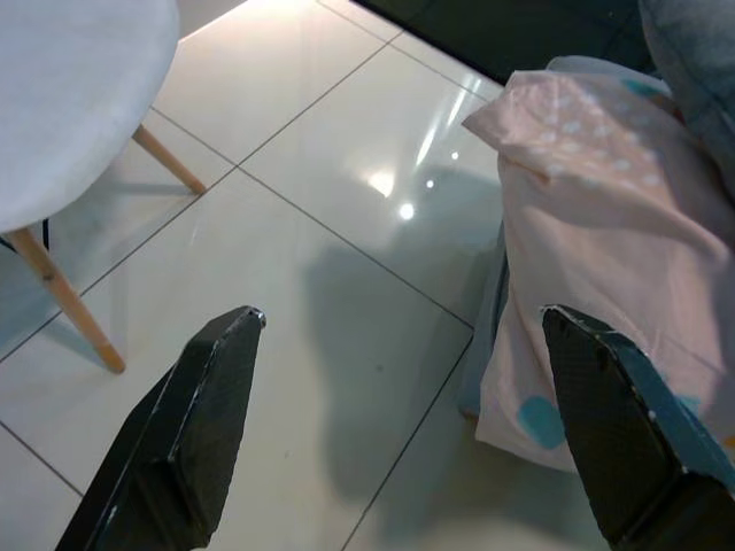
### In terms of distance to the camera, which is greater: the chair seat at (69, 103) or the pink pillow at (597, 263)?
Checking the chair seat at (69, 103) against the pink pillow at (597, 263), the farther from the camera turns out to be the chair seat.

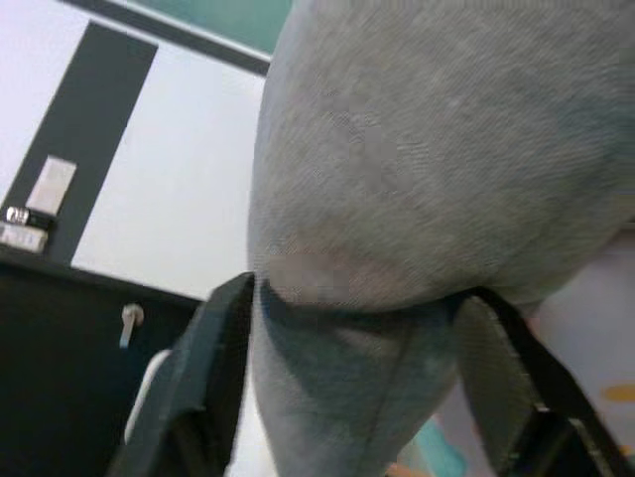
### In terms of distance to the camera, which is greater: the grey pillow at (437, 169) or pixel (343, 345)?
Checking the grey pillow at (437, 169) against pixel (343, 345), the farther from the camera turns out to be pixel (343, 345).

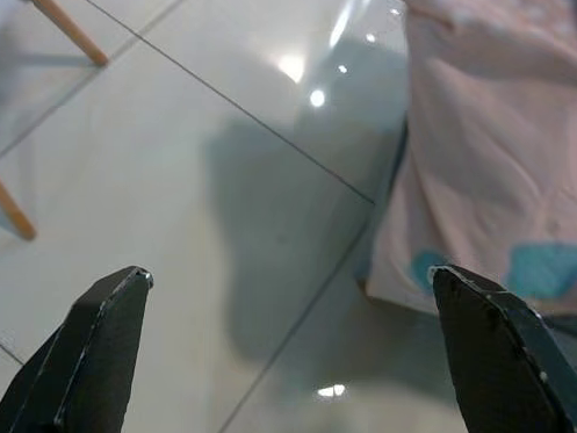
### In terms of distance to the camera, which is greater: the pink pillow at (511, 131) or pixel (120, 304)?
Checking the pink pillow at (511, 131) against pixel (120, 304), the farther from the camera turns out to be the pink pillow at (511, 131).

